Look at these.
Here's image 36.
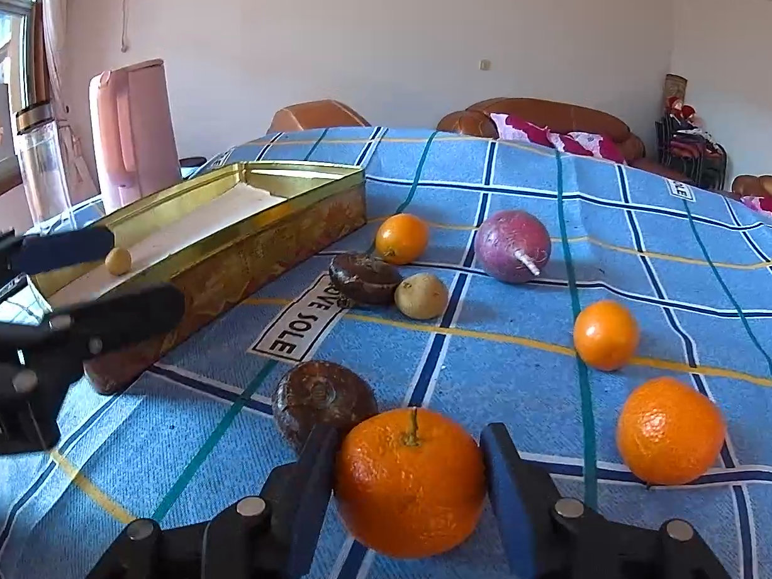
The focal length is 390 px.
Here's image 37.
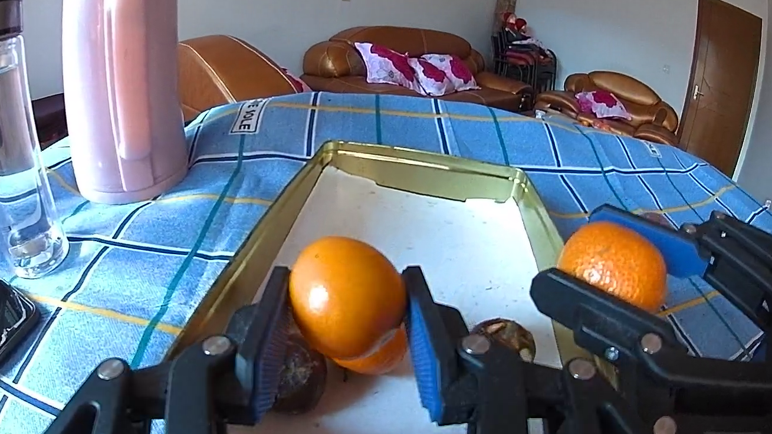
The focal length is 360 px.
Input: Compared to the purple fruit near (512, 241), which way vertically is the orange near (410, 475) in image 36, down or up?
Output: Down.
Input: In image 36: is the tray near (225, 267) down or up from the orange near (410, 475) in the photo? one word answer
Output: Up.
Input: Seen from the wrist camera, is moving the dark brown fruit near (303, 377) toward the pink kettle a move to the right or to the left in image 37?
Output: Left.
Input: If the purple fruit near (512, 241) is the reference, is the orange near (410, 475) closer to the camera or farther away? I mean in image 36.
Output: Closer.
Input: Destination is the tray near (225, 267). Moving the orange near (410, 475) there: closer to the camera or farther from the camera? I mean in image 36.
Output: Farther.
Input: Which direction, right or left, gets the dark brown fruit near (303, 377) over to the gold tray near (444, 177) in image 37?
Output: Right.
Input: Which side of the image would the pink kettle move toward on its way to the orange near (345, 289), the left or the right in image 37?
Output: Right.
